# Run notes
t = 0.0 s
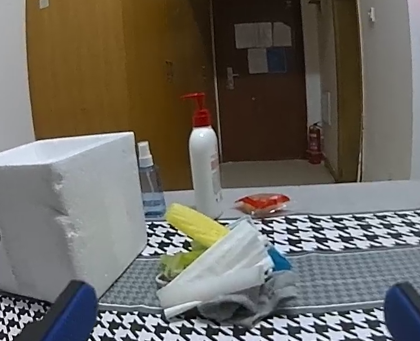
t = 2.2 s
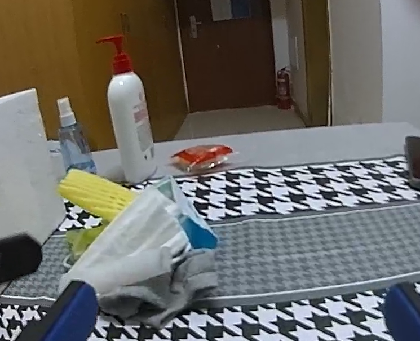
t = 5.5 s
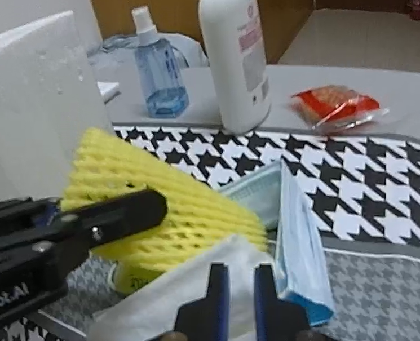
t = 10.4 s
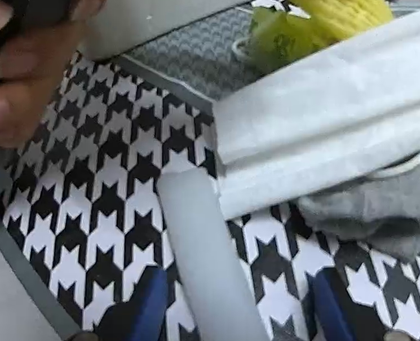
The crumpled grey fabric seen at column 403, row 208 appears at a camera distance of 11 cm.
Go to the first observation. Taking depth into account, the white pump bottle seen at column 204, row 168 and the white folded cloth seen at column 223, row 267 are 22 cm apart.
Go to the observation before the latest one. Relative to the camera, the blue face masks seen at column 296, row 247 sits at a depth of 16 cm.
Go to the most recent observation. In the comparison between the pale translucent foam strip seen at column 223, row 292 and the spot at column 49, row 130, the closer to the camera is the pale translucent foam strip seen at column 223, row 292.
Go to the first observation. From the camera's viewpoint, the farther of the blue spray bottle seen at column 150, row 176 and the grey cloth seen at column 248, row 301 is the blue spray bottle.
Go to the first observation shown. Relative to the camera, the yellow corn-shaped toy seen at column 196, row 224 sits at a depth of 36 cm.
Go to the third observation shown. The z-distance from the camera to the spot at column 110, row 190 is 16 cm.
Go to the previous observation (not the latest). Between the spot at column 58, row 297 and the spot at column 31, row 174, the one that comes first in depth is the spot at column 58, row 297.
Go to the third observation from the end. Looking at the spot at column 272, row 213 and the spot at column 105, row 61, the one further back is the spot at column 105, row 61.
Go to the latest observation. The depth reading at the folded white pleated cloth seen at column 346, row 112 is 12 cm.
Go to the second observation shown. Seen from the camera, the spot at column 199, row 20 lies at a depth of 365 cm.
